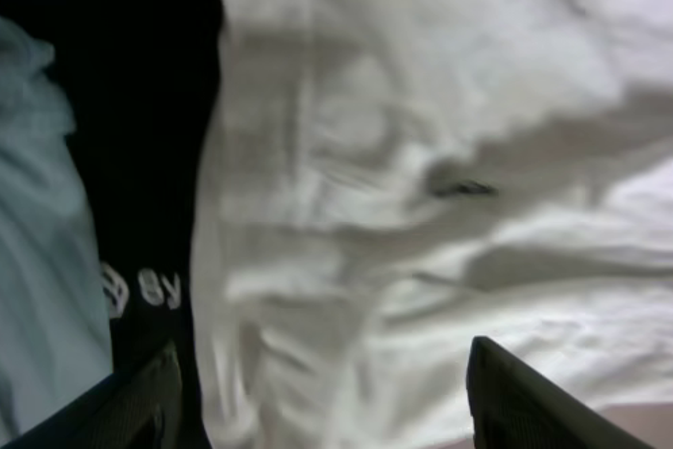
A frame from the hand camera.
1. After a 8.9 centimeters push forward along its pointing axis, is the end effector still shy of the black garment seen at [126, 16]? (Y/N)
N
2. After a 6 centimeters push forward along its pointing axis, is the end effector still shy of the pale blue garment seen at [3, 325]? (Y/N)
N
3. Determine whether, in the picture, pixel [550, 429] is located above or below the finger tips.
below
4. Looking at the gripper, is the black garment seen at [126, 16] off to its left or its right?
left
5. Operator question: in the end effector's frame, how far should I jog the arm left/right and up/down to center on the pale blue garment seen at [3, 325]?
left 104 millimeters, down 24 millimeters
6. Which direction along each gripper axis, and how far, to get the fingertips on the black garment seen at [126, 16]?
left 58 millimeters, up 66 millimeters, forward 67 millimeters
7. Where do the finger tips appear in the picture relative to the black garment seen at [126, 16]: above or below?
below
